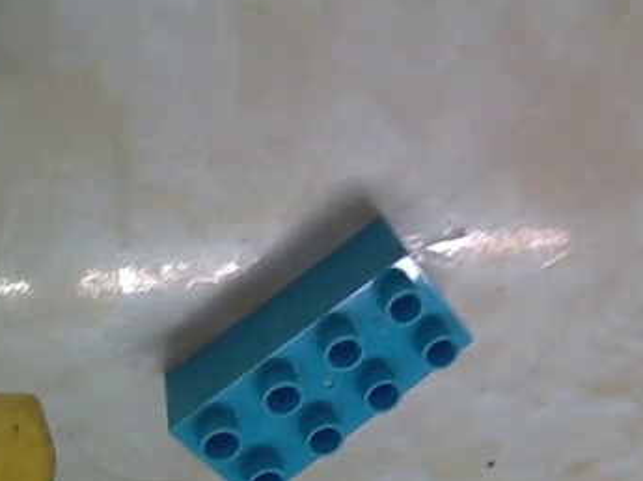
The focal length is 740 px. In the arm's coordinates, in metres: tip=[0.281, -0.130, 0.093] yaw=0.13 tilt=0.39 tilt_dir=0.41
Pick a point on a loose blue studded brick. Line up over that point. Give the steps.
Loose blue studded brick: at (319, 381)
Going straight down, the gripper lands at: (282, 207)
Offset right in the picture ≈ 0.003 m
Offset up in the picture ≈ -0.035 m
Picture right, in the arm's axes = (cos(yaw), sin(yaw)) = (cos(0.13), sin(0.13)) = (0.992, 0.130)
Picture up, in the arm's axes = (-sin(yaw), cos(yaw)) = (-0.130, 0.992)
Move = offset right × picture right + offset up × picture up = 0.003 × (0.992, 0.130) + (-0.035) × (-0.130, 0.992) = (0.008, -0.034) m
New position = tip + move = (0.281, -0.130) + (0.008, -0.034) = (0.289, -0.164) m
Distance to move = √(0.008² + (-0.034)²) = 0.035 m
Lined up before the move (within 0.02 m)? 0.035 ≥ 0.02, so no
